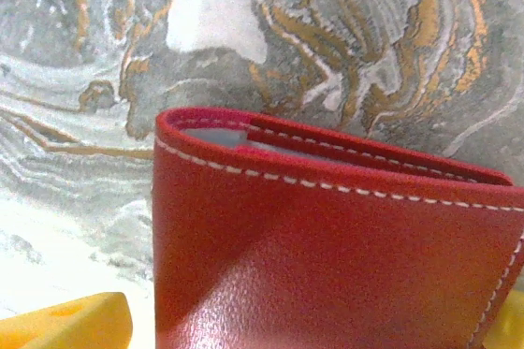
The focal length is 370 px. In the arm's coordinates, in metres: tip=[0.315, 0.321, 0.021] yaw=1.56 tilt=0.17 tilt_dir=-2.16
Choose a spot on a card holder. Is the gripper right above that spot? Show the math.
Card holder: pixel (337, 262)
Where the gripper would land: (304, 307)
Offset right in the picture ≈ 0.009 m
Offset up in the picture ≈ 0.027 m
Picture right, in the arm's axes = (cos(yaw), sin(yaw)) = (cos(1.56), sin(1.56)) = (0.011, 1.000)
Picture up, in the arm's axes = (-sin(yaw), cos(yaw)) = (-1.000, 0.011)
Move = offset right * picture right + offset up * picture up = 0.009 * (0.011, 1.000) + 0.027 * (-1.000, 0.011) = (-0.027, 0.009) m
Target = tip + move = (0.315, 0.321) + (-0.027, 0.009) = (0.288, 0.330) m
Length of the move = sqrt((-0.027)^2 + 0.009^2) = 0.028 m
Lined up (within 0.02 m)? 0.028 >= 0.02, so no
